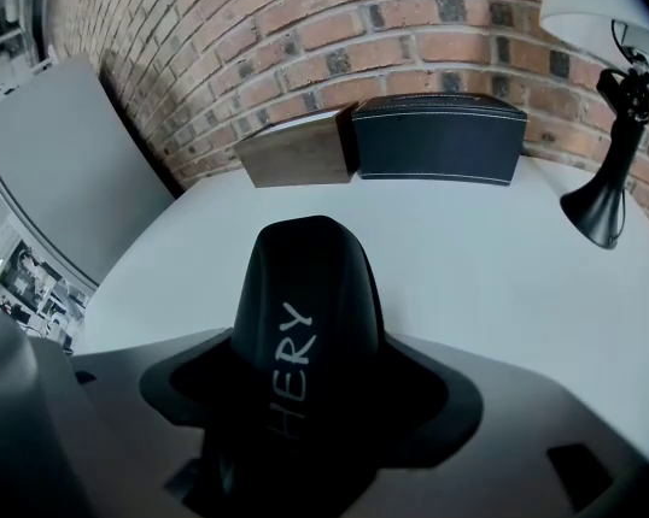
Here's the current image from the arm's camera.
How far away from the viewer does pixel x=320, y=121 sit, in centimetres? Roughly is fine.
19 cm
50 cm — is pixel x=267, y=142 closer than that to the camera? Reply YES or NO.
YES
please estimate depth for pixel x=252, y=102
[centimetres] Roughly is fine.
30 cm
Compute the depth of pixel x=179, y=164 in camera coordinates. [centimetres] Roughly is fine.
55 cm
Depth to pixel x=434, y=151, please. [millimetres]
180 mm
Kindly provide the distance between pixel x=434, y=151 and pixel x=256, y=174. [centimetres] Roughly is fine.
29 cm
